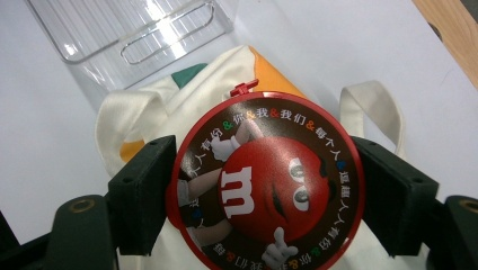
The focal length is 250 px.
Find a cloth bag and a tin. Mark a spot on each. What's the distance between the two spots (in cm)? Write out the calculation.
Cloth bag: pixel (169, 113), depth ≈ 19.3 cm
Tin: pixel (265, 182), depth ≈ 7.7 cm
Gap in the image plane ≈ 7.0 cm
Depth gap = 19.3 − 7.7 = 11.6 cm
Total distance = √(gap in the image plane² + depth gap²) = √(7.0² + 11.6²) = 13.5 cm
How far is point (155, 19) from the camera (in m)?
0.258
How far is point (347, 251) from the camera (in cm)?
17.5
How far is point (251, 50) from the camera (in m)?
0.201
